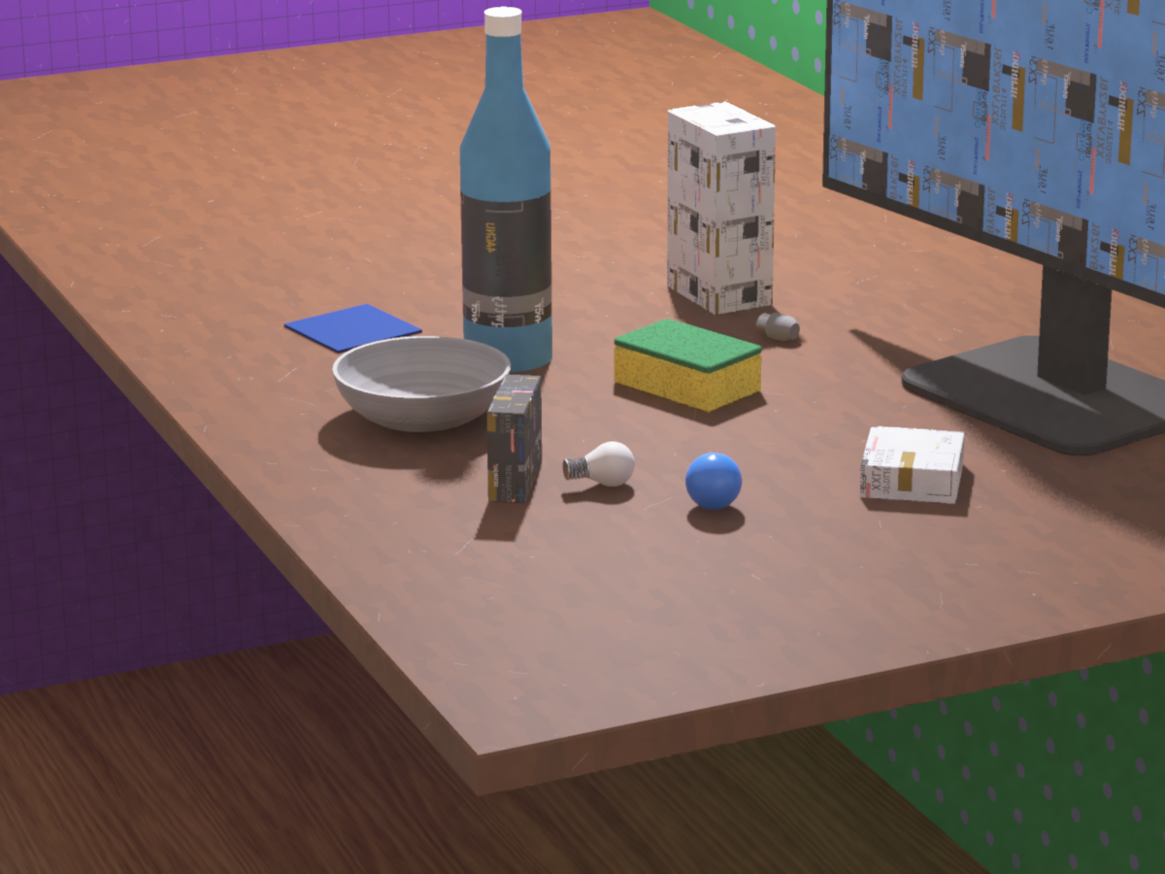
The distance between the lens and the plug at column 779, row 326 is 2.7 m.
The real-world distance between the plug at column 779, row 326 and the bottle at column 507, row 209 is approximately 0.3 m.
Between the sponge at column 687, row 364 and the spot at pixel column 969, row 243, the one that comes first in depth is the sponge at column 687, row 364.
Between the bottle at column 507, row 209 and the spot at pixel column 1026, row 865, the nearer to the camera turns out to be the bottle at column 507, row 209.
